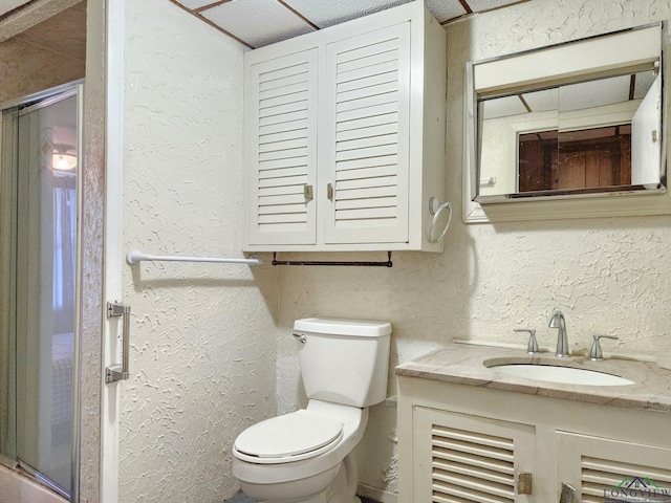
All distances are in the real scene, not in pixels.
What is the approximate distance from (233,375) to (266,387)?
25 centimetres

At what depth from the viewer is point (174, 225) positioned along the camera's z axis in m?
1.75

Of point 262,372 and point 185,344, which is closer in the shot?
point 185,344

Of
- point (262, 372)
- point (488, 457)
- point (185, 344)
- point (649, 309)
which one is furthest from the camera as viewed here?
point (262, 372)

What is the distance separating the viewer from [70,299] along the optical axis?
5.66 feet

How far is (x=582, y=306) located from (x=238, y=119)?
5.24 ft

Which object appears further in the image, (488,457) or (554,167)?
(554,167)

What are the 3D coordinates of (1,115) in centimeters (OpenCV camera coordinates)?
(-145, -59, 198)

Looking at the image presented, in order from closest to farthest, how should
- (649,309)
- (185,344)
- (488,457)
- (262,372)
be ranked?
(488,457) < (649,309) < (185,344) < (262,372)

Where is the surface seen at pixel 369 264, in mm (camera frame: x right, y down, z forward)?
(150, 58, 2000)

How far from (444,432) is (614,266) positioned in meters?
0.84

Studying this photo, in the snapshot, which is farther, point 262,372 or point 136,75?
point 262,372

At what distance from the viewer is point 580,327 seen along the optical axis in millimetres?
1613

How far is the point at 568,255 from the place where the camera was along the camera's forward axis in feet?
5.38

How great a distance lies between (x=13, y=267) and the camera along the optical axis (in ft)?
6.34

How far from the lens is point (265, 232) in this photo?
2025 millimetres

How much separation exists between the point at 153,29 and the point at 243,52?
489 millimetres

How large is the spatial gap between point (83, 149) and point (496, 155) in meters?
1.49

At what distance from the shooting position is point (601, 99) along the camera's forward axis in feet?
5.03

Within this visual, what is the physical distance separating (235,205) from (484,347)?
121 centimetres

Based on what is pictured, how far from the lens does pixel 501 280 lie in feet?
5.74

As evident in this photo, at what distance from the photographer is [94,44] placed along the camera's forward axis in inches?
60.9

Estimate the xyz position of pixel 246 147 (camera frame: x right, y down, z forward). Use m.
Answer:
(-0.40, -0.48, 2.07)
